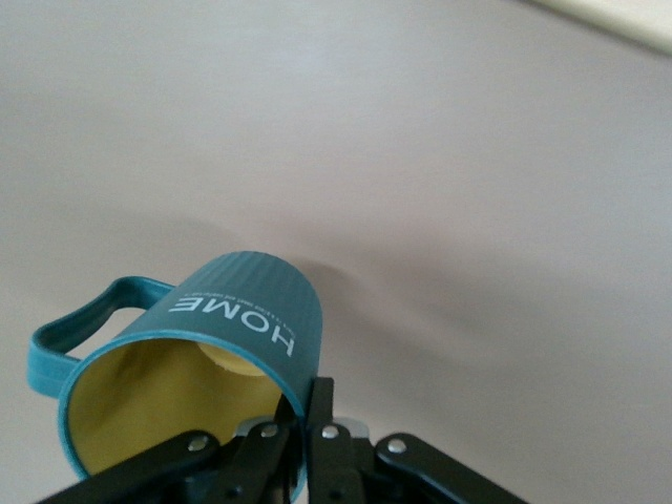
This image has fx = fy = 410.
Operator: Calculate the distance from point (277,267) to the cup near (201,358). [cm] Answer in JSON.
Robot: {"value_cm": 7.4}
Operator: Depth of point (341,477) from the viewer, in cm? Answer in JSON.
Robot: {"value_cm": 9.1}
Operator: With point (306,319) as zero, what's the depth of point (100,317), in cm? Answer in JSON.
Robot: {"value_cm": 2.6}
Operator: How far back from the lens is the cup near (201,358), in cm? Answer in JSON.
Robot: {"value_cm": 21.7}
Operator: Which one's further back, point (271,291) or point (11,315)? Answer in JSON.
Robot: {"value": "point (11,315)"}
Operator: Farther one, point (277,267) or point (326,28)? Answer in JSON.
Robot: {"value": "point (326,28)"}
Operator: Find the distance between point (271,291) and point (100,317). [cm] Answer in JSON.
Robot: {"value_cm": 9.7}
